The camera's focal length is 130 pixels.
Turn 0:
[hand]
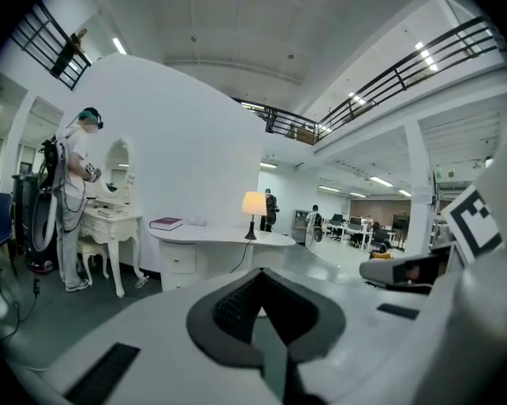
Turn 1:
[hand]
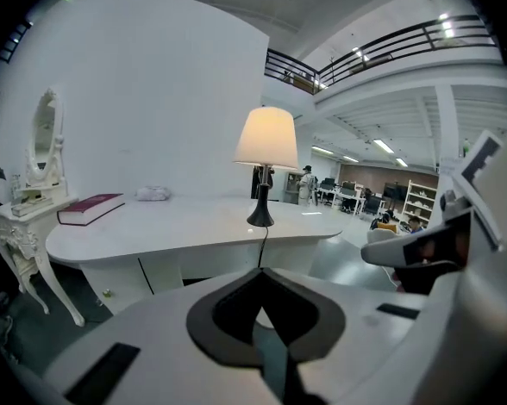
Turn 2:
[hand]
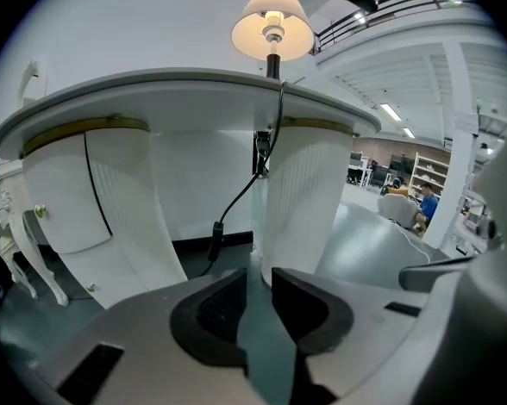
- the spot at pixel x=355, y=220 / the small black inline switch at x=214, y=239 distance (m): 1.74
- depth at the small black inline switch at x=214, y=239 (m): 0.18
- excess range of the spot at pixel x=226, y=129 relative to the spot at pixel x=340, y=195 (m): 0.21
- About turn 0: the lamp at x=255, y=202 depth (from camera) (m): 0.95
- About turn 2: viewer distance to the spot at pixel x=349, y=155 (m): 0.34
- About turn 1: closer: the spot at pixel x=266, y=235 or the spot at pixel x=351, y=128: spot at pixel x=266, y=235
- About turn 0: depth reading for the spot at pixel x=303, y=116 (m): 4.93
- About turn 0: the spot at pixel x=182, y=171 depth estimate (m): 1.30
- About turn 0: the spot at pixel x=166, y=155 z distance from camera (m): 1.26
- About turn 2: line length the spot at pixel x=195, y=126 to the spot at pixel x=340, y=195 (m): 0.60
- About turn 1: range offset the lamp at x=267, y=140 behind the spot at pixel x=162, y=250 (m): 0.08
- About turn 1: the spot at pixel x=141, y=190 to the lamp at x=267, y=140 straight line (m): 0.68
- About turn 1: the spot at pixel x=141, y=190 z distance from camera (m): 0.57
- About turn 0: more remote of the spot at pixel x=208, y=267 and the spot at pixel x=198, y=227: spot at pixel x=208, y=267
